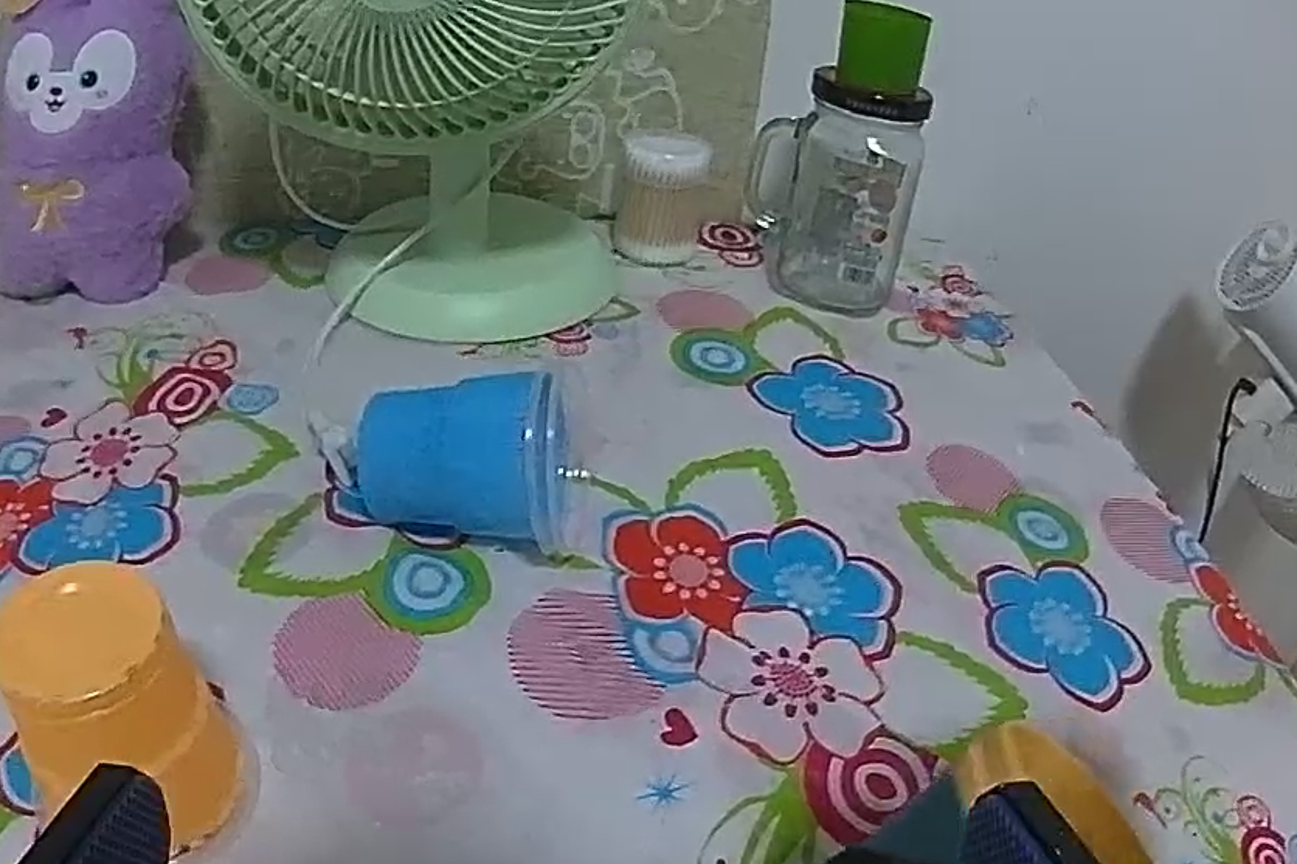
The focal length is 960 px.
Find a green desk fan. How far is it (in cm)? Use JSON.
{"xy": [418, 24], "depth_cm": 37.1}
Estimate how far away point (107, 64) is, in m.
0.477
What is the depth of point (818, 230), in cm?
54.3
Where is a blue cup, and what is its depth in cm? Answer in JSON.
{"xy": [464, 461], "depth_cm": 35.5}
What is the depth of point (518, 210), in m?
0.603
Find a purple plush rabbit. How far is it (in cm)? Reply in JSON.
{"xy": [84, 132], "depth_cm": 48.1}
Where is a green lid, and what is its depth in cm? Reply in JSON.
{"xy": [885, 48], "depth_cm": 47.8}
